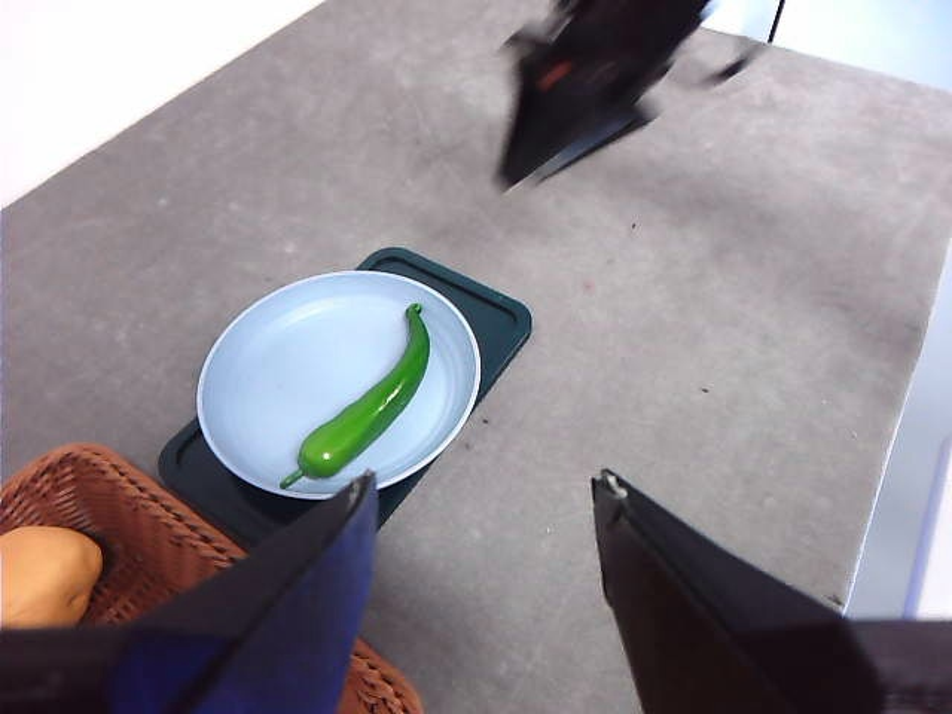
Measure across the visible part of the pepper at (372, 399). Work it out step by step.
True size: about 14.3 cm
Edges: (313, 477), (426, 331)
Size in the image = sqrt((426 - 313)^2 + (477 - 331)^2) = 185 px
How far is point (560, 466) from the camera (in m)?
0.474
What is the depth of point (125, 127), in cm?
73.0
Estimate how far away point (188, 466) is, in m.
0.478
